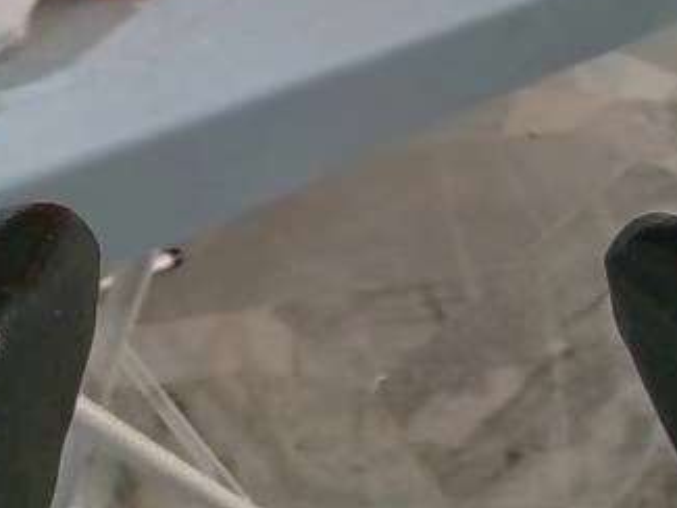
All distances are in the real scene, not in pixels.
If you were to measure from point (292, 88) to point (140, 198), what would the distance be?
60mm

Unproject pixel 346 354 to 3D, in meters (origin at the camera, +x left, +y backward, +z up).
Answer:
(-0.012, -1.170, -0.138)

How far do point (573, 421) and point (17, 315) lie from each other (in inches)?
43.10

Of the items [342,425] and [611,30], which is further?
[342,425]

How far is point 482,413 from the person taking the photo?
1101 mm

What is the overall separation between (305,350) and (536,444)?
1.065 ft

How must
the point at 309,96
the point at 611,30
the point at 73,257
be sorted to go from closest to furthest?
1. the point at 73,257
2. the point at 309,96
3. the point at 611,30

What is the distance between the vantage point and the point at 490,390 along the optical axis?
1.13m

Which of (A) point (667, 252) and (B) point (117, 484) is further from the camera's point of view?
(B) point (117, 484)

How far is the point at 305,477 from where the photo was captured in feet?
3.37

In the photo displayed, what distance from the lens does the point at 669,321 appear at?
92 millimetres

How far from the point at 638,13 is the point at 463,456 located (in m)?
0.77

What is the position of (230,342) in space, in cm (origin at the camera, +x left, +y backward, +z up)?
(15.0, -118.0, -12.3)

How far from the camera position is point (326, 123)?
0.908 feet

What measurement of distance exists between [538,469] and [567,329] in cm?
24.4

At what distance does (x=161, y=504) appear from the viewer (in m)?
0.99

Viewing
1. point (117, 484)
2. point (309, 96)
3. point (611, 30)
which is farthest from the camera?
point (117, 484)

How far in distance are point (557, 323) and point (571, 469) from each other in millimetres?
240

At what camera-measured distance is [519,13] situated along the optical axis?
319mm

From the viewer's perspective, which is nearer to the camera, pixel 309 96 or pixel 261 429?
pixel 309 96

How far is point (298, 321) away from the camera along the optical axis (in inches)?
47.63

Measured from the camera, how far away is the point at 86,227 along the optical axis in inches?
3.91

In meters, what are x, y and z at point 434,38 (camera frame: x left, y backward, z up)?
(-0.034, -0.295, 0.075)
